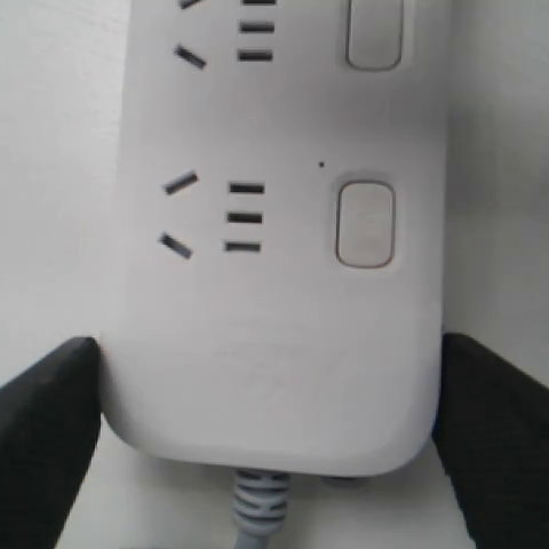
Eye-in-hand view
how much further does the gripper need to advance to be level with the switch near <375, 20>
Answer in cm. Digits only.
2.8
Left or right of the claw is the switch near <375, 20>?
right
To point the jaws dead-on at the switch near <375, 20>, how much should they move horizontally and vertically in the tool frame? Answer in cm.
right: 2.2, up: 7.5
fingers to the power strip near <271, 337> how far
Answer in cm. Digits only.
1.7
